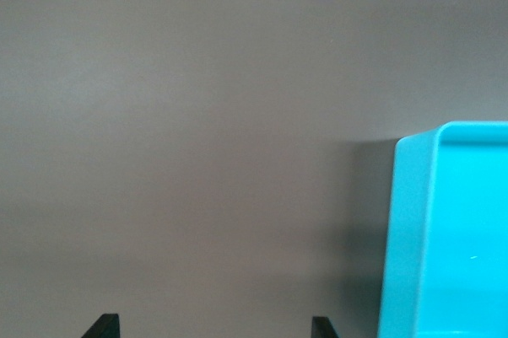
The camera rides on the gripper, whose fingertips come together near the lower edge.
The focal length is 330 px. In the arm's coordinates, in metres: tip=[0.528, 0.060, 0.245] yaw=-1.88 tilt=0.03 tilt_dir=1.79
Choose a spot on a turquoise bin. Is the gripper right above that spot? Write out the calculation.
Turquoise bin: at (443, 324)
Going straight down, the gripper lands at: (234, 225)
Offset right in the picture: about 0.273 m
Offset up in the picture: about -0.136 m
Picture right, in the arm's axes = (cos(yaw), sin(yaw)) = (cos(-1.88), sin(-1.88)) = (-0.304, -0.953)
Picture up, in the arm's axes = (-sin(yaw), cos(yaw)) = (0.953, -0.304)
Move = offset right * picture right + offset up * picture up = 0.273 * (-0.304, -0.953) + (-0.136) * (0.953, -0.304) = (-0.213, -0.219) m
Target = tip + move = (0.528, 0.060) + (-0.213, -0.219) = (0.315, -0.159) m
Length of the move = sqrt((-0.213)^2 + (-0.219)^2) = 0.305 m
Lined up (within 0.02 m)? 0.305 >= 0.02, so no
